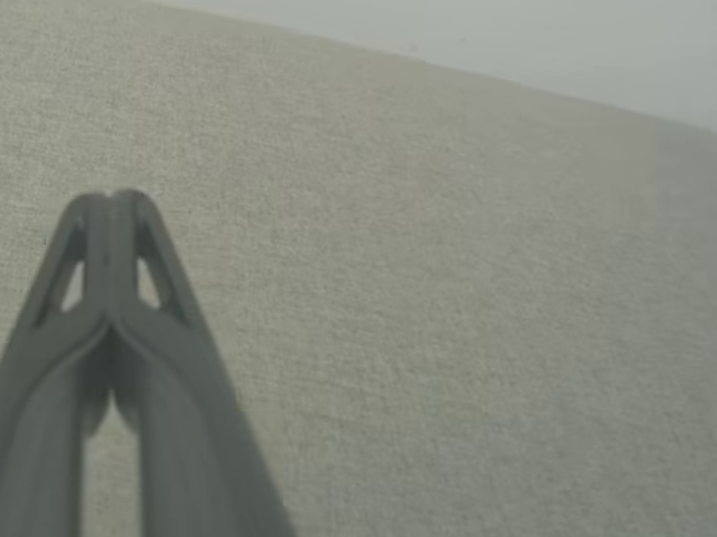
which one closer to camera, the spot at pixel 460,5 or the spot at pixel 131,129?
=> spot at pixel 131,129
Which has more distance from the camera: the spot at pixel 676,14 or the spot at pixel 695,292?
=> spot at pixel 676,14
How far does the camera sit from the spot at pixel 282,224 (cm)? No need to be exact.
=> 31
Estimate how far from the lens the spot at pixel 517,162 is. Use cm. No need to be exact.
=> 43
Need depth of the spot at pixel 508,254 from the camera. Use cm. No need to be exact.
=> 36
